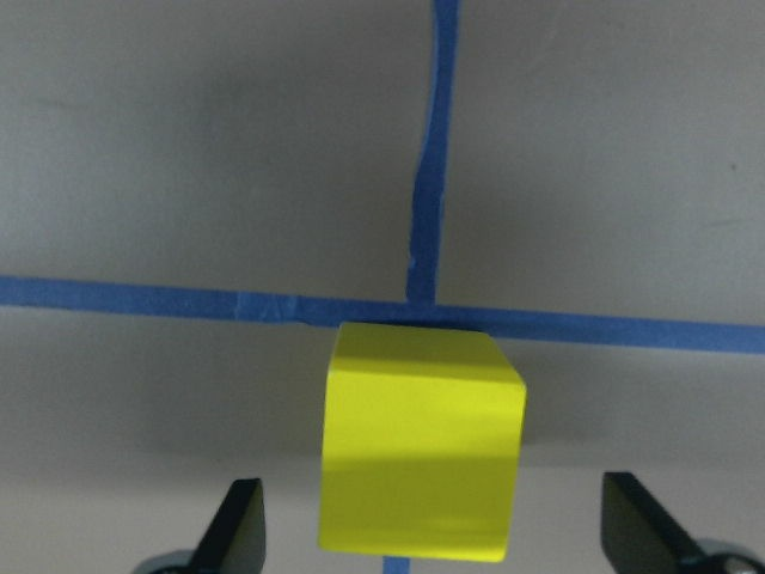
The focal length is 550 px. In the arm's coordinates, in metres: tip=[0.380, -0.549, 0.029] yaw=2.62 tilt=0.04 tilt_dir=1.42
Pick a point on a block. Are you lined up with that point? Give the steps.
Block: pixel (418, 443)
Going straight down, the gripper lands at: (428, 488)
Error right in the image ≈ -0.004 m
Error up in the image ≈ 0.022 m
Image right, in the arm's axes = (cos(yaw), sin(yaw)) = (cos(2.62), sin(2.62)) = (-0.867, 0.498)
Image up, in the arm's axes = (-sin(yaw), cos(yaw)) = (-0.498, -0.867)
Move = error right * image right + error up * image up = -0.004 * (-0.867, 0.498) + 0.022 * (-0.498, -0.867) = (-0.007, -0.021) m
Goal = tip + move = (0.380, -0.549) + (-0.007, -0.021) = (0.373, -0.570) m
Distance to move = sqrt((-0.007)^2 + (-0.021)^2) = 0.022 m
Lined up (within 0.02 m)? 0.022 >= 0.02, so no
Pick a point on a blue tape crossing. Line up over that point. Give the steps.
Blue tape crossing: pixel (426, 309)
Going straight down, the gripper lands at: (428, 488)
Error right in the image ≈ 0.002 m
Error up in the image ≈ 0.046 m
Image right, in the arm's axes = (cos(yaw), sin(yaw)) = (cos(2.62), sin(2.62)) = (-0.867, 0.498)
Image up, in the arm's axes = (-sin(yaw), cos(yaw)) = (-0.498, -0.867)
Move = error right * image right + error up * image up = 0.002 * (-0.867, 0.498) + 0.046 * (-0.498, -0.867) = (-0.025, -0.039) m
Goal = tip + move = (0.380, -0.549) + (-0.025, -0.039) = (0.355, -0.588) m
Distance to move = sqrt((-0.025)^2 + (-0.039)^2) = 0.046 m
Lined up already (within 0.02 m)? 0.046 >= 0.02, so no
